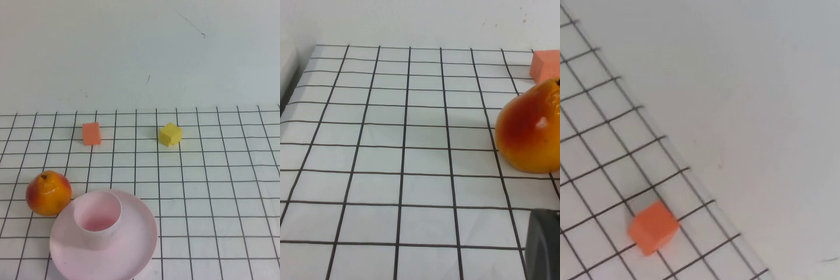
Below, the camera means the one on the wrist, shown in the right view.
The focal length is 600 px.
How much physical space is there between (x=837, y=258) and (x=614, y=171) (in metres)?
0.262

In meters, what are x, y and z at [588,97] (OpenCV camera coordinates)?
(-0.136, -0.052, 0.729)

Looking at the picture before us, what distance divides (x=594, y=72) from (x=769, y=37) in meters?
0.301

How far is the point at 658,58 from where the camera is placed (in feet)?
2.183

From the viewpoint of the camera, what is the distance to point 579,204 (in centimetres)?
64.7

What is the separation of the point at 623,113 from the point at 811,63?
0.300 m

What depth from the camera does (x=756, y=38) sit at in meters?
0.533

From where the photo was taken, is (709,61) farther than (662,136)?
No

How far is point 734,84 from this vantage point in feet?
1.917

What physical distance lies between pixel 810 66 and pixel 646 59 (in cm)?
24.2

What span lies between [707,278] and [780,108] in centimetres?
21.6

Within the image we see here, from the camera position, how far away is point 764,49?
53.1 centimetres

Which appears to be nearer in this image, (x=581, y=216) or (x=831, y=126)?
(x=831, y=126)

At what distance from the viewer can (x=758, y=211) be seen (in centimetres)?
63.9

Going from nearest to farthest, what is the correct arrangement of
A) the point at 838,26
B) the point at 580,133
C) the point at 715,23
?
the point at 838,26 < the point at 715,23 < the point at 580,133

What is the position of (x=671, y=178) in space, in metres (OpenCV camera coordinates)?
(-0.033, 0.045, 0.705)

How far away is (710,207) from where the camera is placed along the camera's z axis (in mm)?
700

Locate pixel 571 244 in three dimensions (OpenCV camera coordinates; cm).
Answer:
(-13.5, 11.1, 62.0)

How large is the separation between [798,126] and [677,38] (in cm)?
16.7

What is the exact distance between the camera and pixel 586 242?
62.7 cm

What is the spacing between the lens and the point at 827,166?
52.9 centimetres

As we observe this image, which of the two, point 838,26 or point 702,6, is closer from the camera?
point 838,26

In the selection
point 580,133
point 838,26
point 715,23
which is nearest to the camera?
point 838,26
